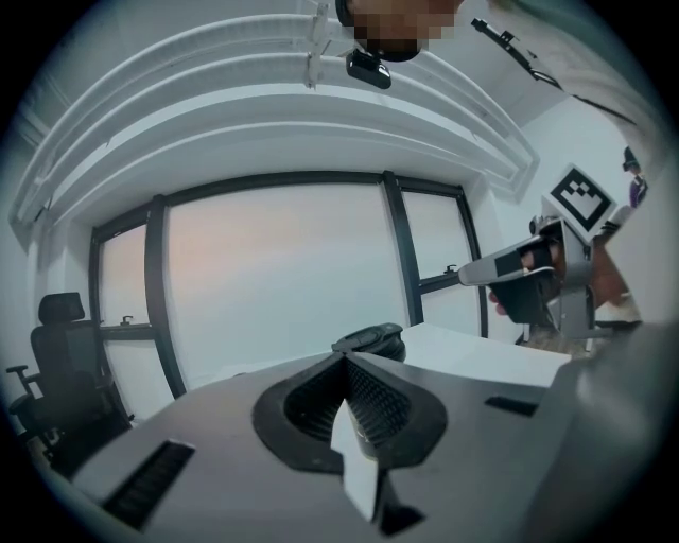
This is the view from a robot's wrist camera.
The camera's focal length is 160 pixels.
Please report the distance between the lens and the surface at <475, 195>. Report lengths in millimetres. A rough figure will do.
1239
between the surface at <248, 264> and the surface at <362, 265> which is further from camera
surface at <362, 265>
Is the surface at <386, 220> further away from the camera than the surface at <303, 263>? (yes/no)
Yes.
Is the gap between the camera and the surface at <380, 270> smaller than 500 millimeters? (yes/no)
No.
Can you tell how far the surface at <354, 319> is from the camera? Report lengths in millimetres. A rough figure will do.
969
